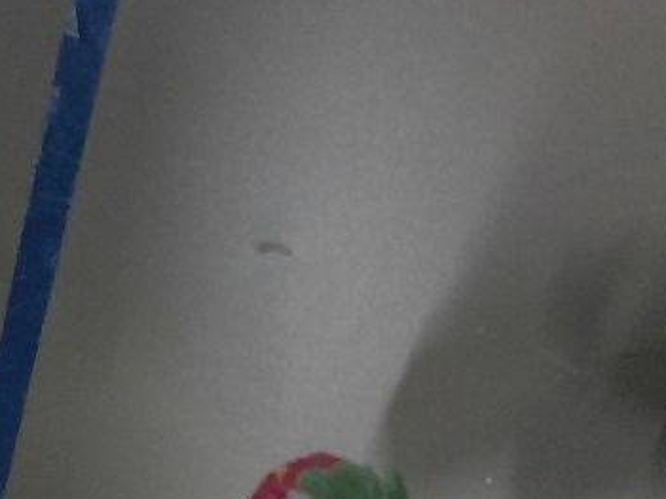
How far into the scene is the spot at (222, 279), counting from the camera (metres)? Roughly 0.179 m from the viewpoint.
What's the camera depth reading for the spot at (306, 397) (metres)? The camera is 0.182 m from the spot at (306, 397).
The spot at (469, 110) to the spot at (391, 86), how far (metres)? It comes to 0.015 m.
